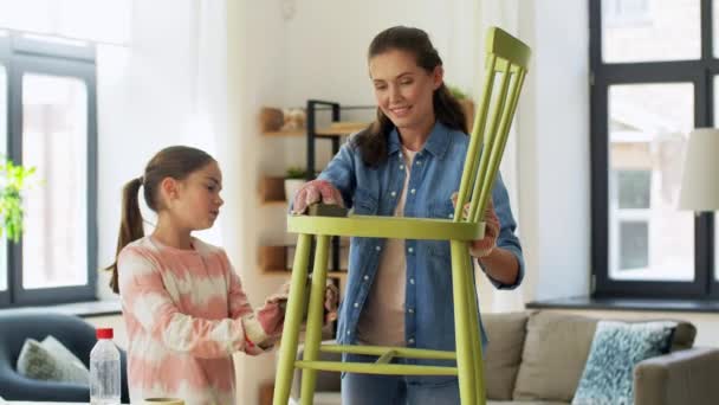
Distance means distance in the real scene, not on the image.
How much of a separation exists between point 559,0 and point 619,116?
0.70m

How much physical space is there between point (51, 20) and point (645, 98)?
3.07 m

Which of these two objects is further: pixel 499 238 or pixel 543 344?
pixel 543 344

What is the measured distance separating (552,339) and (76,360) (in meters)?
2.10

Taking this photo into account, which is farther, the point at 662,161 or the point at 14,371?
the point at 662,161

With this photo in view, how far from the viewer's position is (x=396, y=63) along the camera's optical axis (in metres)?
2.05

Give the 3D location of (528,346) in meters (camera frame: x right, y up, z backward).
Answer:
(0.78, -0.66, -5.52)

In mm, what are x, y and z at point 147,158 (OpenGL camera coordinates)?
(-1050, 219, -5918)

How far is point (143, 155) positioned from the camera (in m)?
5.93

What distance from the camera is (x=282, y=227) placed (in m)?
6.46

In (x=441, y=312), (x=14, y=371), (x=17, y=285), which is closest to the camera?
(x=441, y=312)

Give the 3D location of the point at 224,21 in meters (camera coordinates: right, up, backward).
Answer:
(-0.66, 0.88, -5.81)

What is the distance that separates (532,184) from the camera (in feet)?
20.0

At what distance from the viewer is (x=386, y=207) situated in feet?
7.10

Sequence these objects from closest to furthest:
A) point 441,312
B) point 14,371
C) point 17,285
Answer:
point 441,312 → point 14,371 → point 17,285

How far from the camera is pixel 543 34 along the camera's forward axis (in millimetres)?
6137

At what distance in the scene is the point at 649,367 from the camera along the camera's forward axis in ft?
15.1

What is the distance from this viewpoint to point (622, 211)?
21.2ft

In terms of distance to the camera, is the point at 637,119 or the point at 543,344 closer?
the point at 543,344

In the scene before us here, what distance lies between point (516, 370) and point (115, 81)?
7.99 feet

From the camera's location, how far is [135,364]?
7.84ft

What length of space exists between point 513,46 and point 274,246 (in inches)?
180

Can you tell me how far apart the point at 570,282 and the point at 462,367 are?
4.66 m
